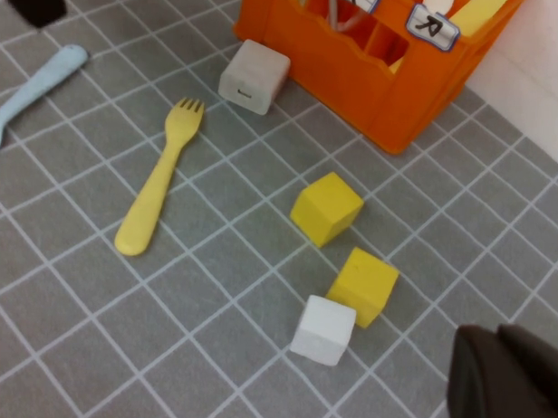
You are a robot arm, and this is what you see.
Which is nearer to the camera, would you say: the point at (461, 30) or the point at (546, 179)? point at (461, 30)
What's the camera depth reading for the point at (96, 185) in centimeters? 40.7
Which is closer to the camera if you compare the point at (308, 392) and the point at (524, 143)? point at (308, 392)
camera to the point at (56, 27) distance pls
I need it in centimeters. 48.2
